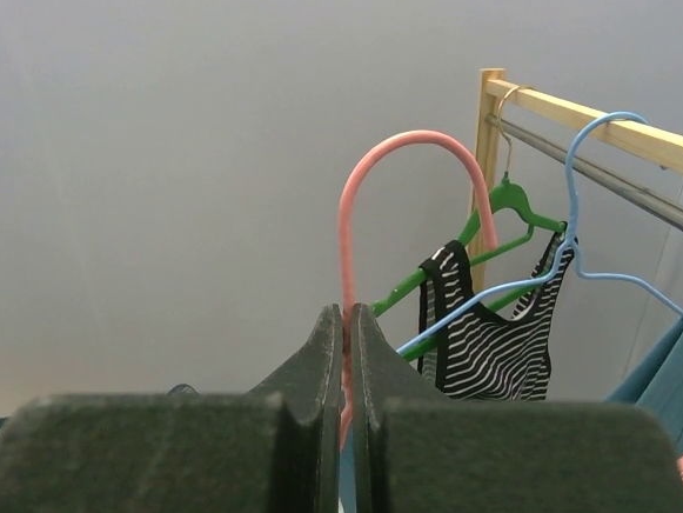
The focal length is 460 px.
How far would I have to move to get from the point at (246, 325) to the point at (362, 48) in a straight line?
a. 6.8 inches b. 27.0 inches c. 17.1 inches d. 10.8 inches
c
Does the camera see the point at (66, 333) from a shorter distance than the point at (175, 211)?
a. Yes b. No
b
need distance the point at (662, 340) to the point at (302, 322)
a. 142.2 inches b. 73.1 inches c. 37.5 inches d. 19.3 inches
d
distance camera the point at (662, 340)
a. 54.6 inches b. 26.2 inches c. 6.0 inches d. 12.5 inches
d
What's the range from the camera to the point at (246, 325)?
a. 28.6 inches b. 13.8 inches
a
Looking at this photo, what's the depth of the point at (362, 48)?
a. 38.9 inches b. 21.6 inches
b
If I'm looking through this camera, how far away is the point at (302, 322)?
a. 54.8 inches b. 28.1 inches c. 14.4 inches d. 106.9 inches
b
